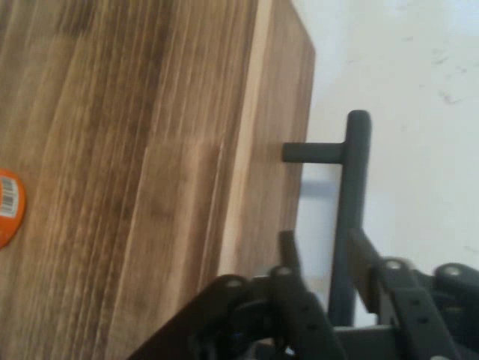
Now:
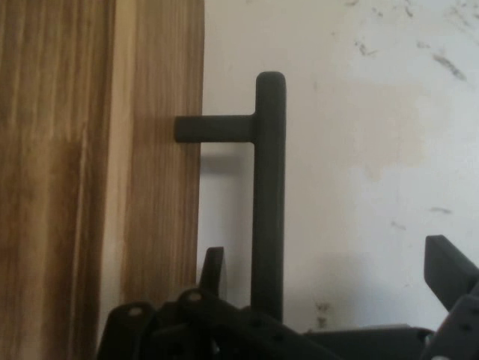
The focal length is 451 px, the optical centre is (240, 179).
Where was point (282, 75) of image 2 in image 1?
[368, 113]
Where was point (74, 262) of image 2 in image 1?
[207, 224]
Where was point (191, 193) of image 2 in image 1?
[291, 206]
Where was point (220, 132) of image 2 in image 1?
[316, 154]
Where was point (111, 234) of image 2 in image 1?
[232, 210]
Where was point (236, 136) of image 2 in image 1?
[329, 158]
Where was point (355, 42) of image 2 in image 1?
[441, 93]
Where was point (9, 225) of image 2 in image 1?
[170, 197]
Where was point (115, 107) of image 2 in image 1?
[243, 126]
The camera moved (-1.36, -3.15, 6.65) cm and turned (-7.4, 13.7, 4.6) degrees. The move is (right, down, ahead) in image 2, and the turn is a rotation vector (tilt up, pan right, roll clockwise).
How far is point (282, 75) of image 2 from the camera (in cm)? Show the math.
In image 1: (368, 113)
Lens distortion: small
Corrected for the turn = (368, 113) rotated by (7.4, -13.7, -4.6) degrees = (251, 50)
Disparity in x = 251 − 282 = -31 px
Pixels from centre = 251 − 240 = 11 px
Depth = (focal length × move right − pixels from centre × move ahead) ÷ disparity = (451 × (-1.36) − 11 × 6.65) ÷ (-31) = (-613.36 − 73.15) ÷ (-31) = -686.51 ÷ (-31) = 22.1 cm
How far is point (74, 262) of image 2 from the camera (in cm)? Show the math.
In image 1: (207, 224)
Lens distortion: small
Corrected for the turn = (207, 224) rotated by (7.4, -13.7, -4.6) degrees = (96, 173)
Disparity in y = 173 − 262 = -89 px
Pixels from centre = 173 − 179 = -6 px
Depth = (focal length × move down − pixels from centre × move ahead) ÷ disparity = (451 × (-3.15) − (-6) × 6.65) ÷ (-89) = (-1420.65 − (-39.9)) ÷ (-89) = -1380.75 ÷ (-89) = 15.5 cm
